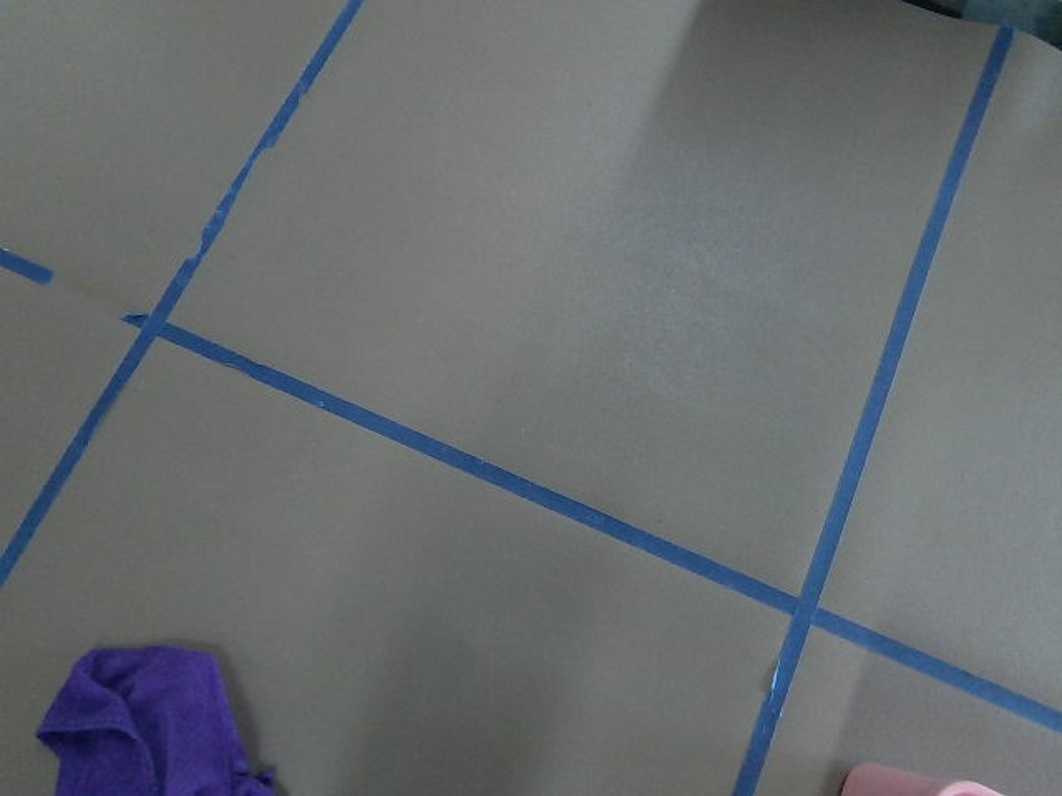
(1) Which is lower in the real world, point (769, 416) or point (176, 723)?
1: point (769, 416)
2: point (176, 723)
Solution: 1
